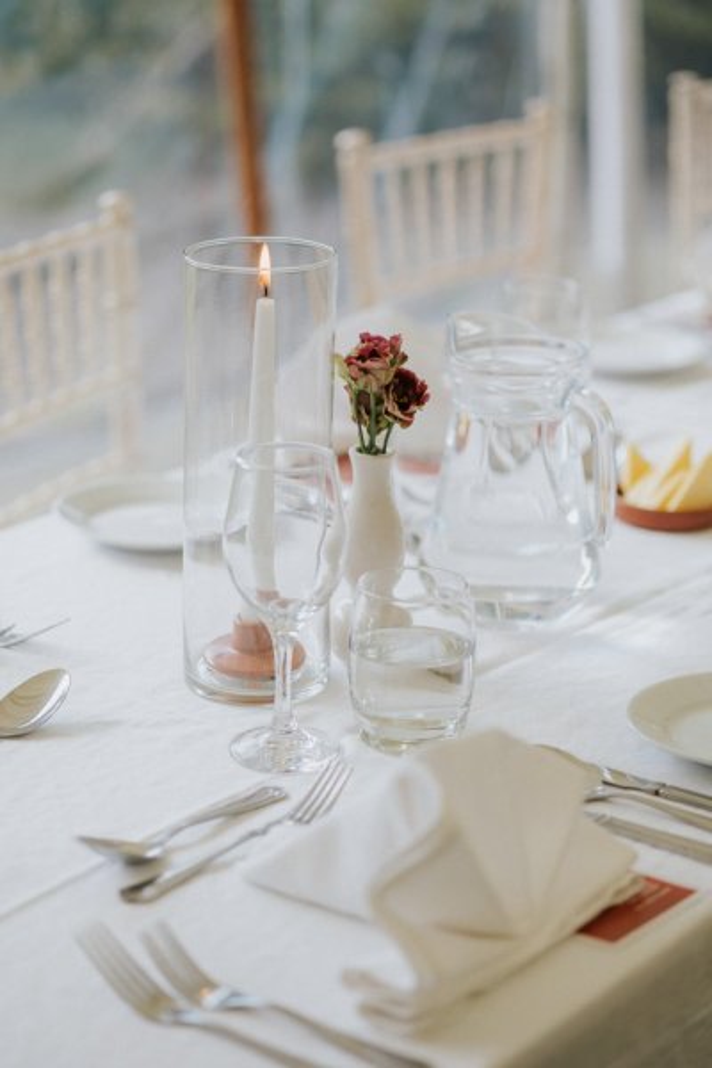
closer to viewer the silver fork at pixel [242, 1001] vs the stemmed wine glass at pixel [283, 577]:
The silver fork
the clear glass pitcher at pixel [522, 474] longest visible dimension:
0.7 ft
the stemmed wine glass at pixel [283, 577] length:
0.6 ft
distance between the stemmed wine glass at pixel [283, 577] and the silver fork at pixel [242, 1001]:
1.0 ft
